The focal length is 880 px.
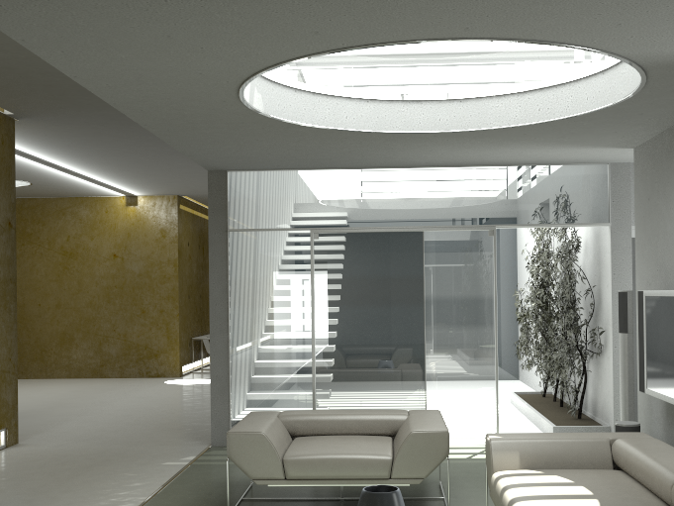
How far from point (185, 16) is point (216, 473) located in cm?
440

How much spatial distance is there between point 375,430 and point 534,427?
11.6 ft

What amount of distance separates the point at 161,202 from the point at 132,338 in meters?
2.51

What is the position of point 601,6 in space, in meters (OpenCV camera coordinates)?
(1.14, -1.06, 3.81)

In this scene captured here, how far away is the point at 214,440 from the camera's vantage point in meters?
8.55

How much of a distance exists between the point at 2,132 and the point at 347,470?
5.24 metres

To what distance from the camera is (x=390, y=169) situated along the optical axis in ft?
28.1

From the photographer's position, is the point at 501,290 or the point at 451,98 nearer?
the point at 451,98

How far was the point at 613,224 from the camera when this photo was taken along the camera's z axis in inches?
332

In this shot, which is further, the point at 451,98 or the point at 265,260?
the point at 265,260

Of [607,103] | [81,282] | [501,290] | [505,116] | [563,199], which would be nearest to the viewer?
[607,103]

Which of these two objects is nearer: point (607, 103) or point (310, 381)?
point (607, 103)

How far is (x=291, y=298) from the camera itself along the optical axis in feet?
28.1

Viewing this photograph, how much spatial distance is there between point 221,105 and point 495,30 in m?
2.17

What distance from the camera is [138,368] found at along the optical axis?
1584 cm

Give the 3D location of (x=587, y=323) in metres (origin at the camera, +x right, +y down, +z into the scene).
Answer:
(2.60, 0.73, 9.04)

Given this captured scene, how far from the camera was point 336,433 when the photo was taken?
648cm

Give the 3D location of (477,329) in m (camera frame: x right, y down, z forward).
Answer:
(1.35, 0.73, 8.41)

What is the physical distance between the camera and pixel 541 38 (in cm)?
428

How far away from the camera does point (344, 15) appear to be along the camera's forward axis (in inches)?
154

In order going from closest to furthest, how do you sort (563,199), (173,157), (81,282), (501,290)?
(563,199)
(173,157)
(501,290)
(81,282)

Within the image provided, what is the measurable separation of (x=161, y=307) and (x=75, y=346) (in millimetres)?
1726

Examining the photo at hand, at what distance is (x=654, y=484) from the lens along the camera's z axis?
172 inches
